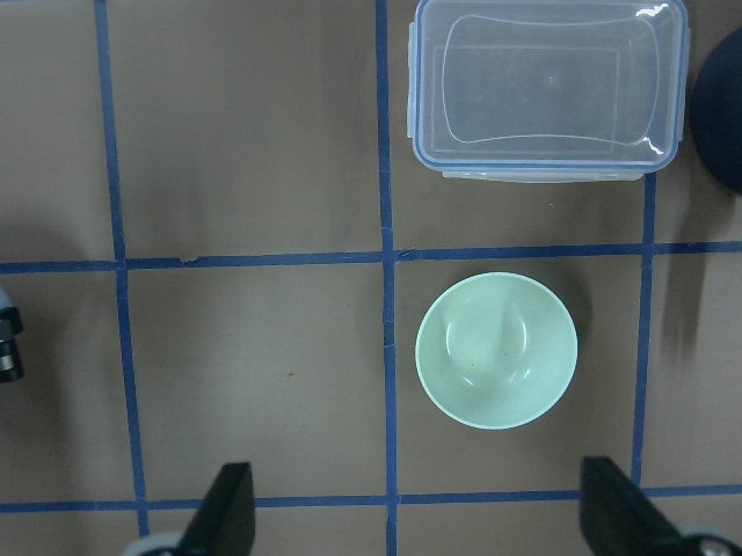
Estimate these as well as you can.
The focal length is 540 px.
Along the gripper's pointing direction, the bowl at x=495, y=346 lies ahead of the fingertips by thirty-four centimetres.
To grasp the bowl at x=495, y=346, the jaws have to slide right.
